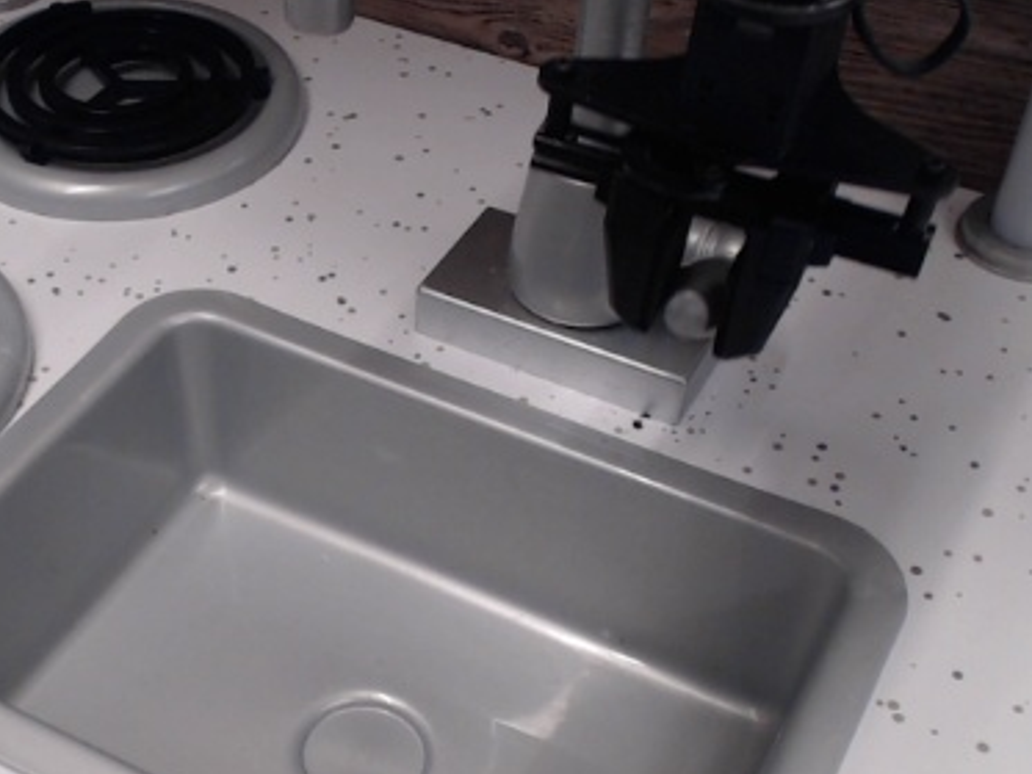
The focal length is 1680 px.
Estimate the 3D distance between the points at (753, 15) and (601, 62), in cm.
6.4
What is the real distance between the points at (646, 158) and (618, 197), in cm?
1.2
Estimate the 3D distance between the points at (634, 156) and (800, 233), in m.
0.046
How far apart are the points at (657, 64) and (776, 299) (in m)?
0.066
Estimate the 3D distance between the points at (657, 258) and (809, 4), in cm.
8.9
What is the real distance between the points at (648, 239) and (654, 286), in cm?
2.3
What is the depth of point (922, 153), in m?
0.401
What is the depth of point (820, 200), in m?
0.408
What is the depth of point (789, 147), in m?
0.397
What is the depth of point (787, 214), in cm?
40.8
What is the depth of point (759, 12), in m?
0.365
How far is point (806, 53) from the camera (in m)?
0.377
